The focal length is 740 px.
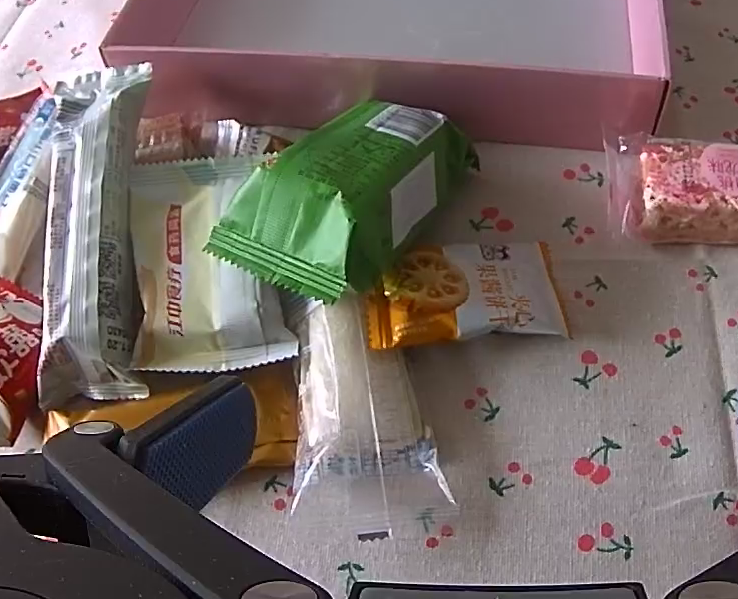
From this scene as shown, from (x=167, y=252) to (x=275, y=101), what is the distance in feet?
0.287

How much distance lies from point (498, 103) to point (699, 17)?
14.4cm

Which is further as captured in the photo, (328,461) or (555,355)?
(555,355)

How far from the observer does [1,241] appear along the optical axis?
0.290 metres

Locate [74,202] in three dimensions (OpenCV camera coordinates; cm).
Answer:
(-11.1, -3.3, 26.3)

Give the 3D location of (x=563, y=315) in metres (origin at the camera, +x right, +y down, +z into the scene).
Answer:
(0.068, 0.006, 0.255)

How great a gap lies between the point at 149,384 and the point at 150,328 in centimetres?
2.0

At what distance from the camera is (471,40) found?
0.342 m

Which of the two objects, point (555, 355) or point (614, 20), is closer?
point (555, 355)

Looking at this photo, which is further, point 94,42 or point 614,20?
point 94,42

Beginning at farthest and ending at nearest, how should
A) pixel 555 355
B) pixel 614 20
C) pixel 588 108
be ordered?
pixel 614 20, pixel 588 108, pixel 555 355

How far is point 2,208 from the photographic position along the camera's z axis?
0.296 meters

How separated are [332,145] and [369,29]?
0.138m

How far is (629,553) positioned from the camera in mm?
216

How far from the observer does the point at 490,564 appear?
221 millimetres

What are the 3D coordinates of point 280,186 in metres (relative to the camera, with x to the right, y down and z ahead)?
(-0.028, -0.034, 0.228)

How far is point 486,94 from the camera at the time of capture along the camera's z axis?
28.4 centimetres

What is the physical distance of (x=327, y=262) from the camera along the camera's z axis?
22.0 centimetres

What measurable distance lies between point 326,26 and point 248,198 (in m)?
0.163

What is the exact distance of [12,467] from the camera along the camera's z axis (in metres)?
0.088

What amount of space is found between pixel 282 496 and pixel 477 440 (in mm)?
67

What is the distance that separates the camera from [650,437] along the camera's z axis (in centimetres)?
23.5

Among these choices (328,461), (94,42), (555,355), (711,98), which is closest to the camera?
(328,461)
